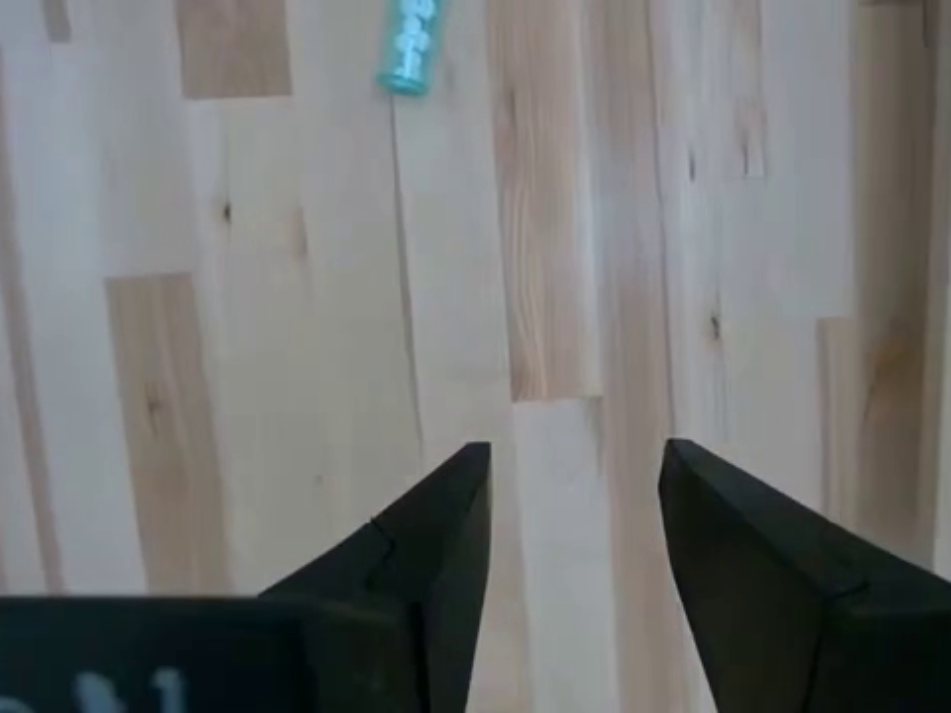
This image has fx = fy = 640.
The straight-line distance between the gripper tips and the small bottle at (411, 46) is 9 inches.
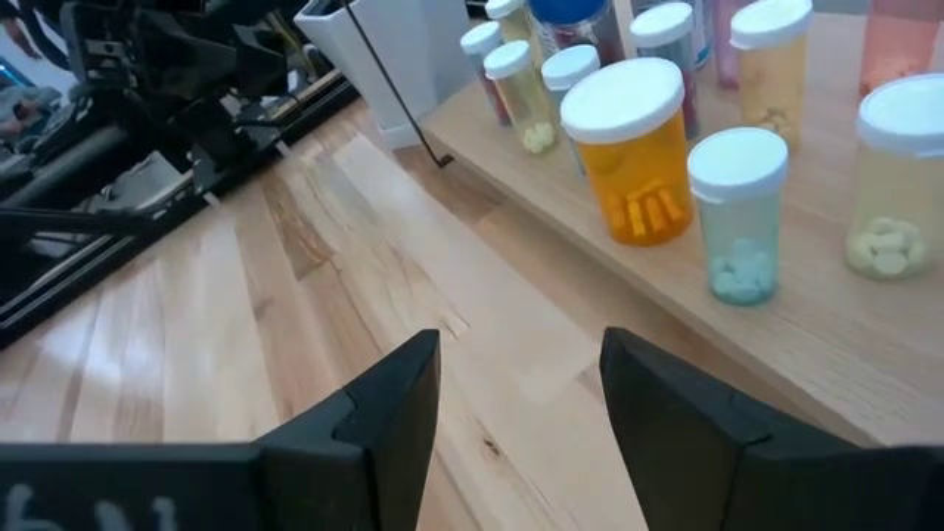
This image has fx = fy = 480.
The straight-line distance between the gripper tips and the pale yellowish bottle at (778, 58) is 6 inches.
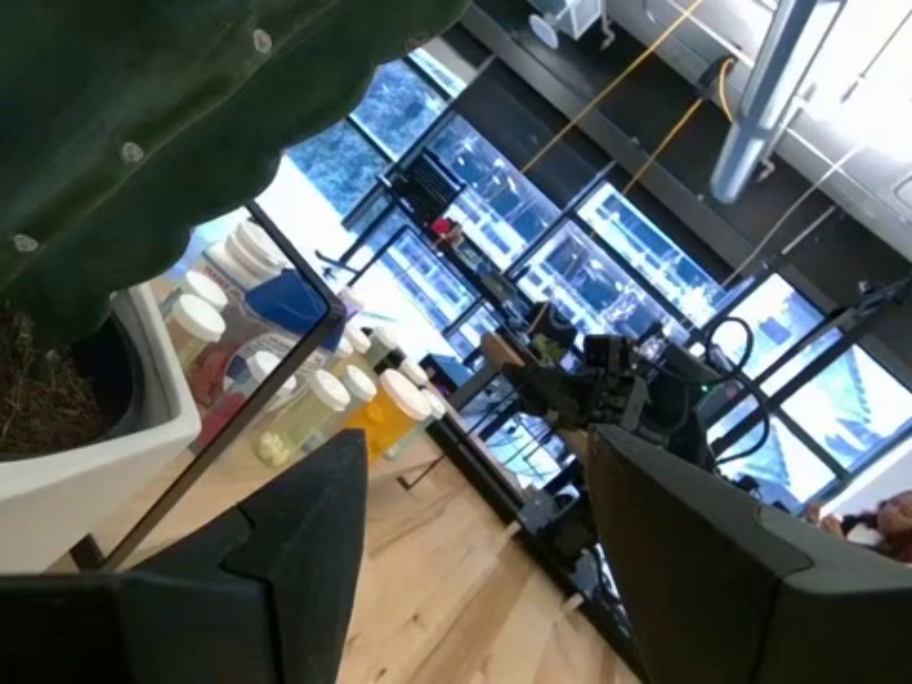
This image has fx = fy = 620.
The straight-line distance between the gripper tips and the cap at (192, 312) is 9 inches.
